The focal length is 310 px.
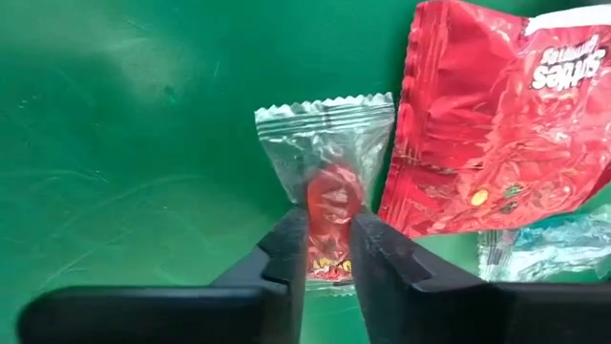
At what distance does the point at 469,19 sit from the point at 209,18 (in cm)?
6.2

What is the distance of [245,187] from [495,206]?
84 millimetres

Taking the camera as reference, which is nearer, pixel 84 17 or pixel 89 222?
pixel 84 17

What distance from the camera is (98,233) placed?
90 millimetres

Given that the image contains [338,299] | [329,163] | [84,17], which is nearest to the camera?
[84,17]

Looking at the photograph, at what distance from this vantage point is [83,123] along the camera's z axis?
7.5 cm

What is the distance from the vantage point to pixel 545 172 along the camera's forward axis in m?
0.100

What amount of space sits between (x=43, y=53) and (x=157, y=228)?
5.2 cm

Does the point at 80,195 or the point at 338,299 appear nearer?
the point at 80,195

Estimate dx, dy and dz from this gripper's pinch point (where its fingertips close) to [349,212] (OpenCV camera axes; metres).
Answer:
(0.004, -0.005, -0.014)

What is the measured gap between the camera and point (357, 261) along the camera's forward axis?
9.0 centimetres

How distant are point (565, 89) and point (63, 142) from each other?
0.436 feet

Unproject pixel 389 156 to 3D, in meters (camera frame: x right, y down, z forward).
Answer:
(0.027, -0.004, 0.097)

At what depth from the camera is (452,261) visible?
0.427 feet

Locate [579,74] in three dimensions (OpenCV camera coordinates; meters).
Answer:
(0.075, -0.026, 0.083)

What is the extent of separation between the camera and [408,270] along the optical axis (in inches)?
2.48

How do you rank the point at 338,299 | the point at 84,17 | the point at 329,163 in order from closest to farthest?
the point at 84,17 → the point at 329,163 → the point at 338,299

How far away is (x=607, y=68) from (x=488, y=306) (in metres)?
0.087

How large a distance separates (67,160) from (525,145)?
0.128 metres

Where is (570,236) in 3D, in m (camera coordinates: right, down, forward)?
(0.114, 0.029, 0.131)

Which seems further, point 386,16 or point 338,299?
point 338,299

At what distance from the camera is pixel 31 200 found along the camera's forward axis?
8.2cm

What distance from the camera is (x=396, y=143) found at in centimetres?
9.1

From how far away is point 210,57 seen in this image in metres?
0.074

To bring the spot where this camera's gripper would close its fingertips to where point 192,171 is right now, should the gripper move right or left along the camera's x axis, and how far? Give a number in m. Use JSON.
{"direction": "left", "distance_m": 0.042}

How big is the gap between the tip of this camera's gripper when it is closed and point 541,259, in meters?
0.098

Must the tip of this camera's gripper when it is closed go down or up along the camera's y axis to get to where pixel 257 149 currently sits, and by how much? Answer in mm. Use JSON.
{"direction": "up", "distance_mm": 24}
